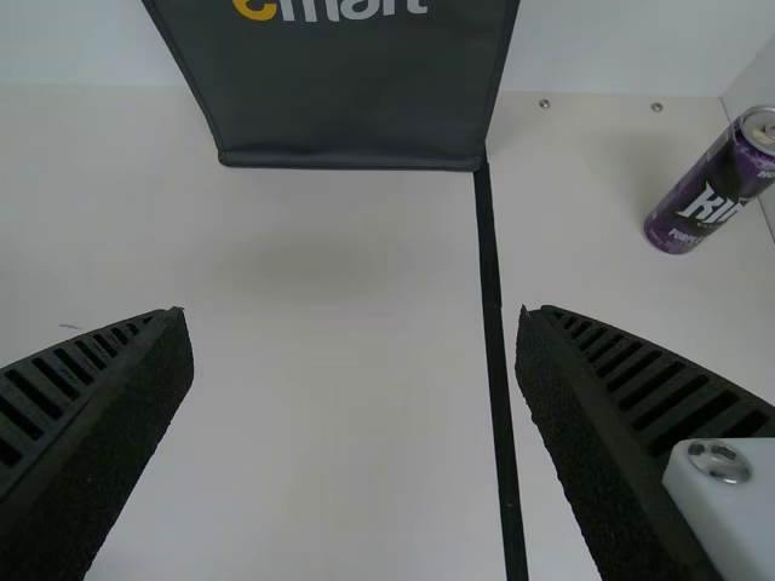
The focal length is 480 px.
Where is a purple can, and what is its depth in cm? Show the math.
Position in the image: (715, 188)
Edges: (698, 159), (744, 206)
Size in pixels = √((744 - 698)² + (206 - 159)²) = 66 px
Actual size ≈ 5.6 cm
Distance = focal length × actual size / size in pixels = 480 × 5.6 / 66 = 40.7 cm
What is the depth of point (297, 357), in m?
0.445
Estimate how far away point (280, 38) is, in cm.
39.7
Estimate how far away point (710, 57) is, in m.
0.554
